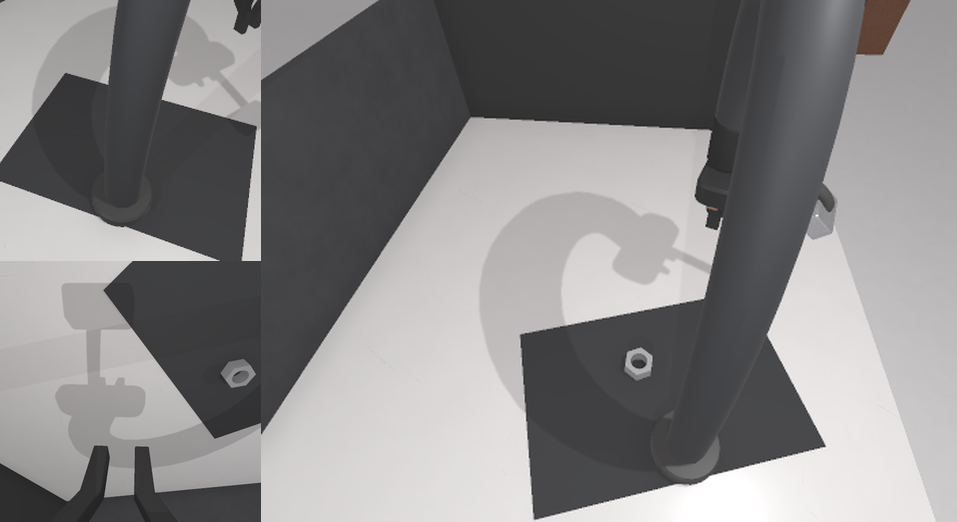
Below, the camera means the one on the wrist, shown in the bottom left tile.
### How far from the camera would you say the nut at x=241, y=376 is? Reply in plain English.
Maybe 25.6 cm.

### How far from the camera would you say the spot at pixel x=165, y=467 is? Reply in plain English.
Maybe 48.6 cm.

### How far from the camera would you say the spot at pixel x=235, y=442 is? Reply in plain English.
Maybe 38.9 cm.

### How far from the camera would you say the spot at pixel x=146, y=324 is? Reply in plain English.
Maybe 22.0 cm.

